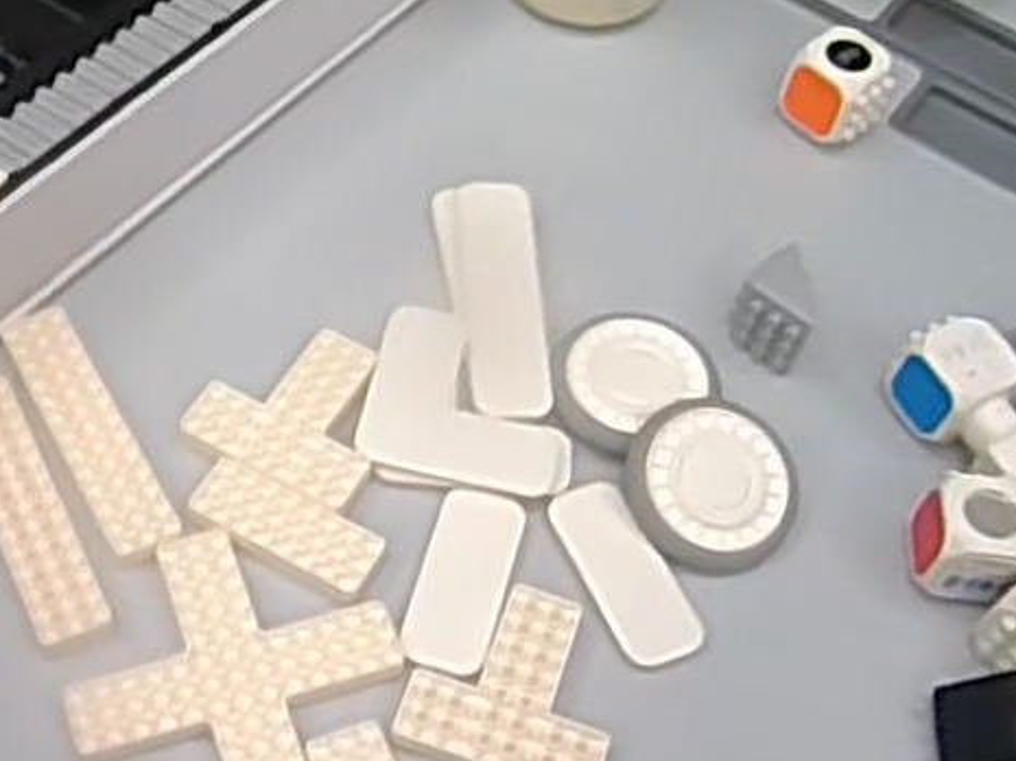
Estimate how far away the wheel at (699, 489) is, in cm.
48.5
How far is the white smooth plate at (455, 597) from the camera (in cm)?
46.9
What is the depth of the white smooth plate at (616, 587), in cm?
47.7
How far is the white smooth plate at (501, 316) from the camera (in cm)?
52.5
